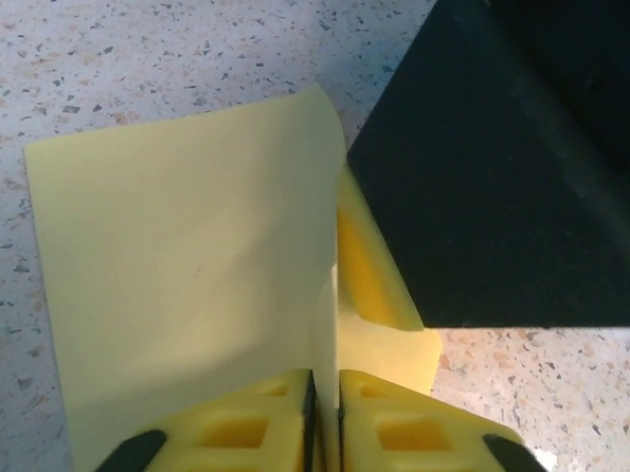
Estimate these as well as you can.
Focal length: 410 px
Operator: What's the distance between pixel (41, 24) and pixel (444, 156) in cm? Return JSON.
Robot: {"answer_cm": 15.4}
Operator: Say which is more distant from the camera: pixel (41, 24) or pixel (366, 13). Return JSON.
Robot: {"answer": "pixel (366, 13)"}
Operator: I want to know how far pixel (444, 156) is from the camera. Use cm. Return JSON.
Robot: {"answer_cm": 6.7}
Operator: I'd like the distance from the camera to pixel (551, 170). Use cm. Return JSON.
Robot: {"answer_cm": 5.6}
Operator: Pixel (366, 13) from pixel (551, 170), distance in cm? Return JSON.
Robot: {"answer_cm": 14.4}
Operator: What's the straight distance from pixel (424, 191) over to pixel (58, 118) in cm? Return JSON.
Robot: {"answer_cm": 12.0}
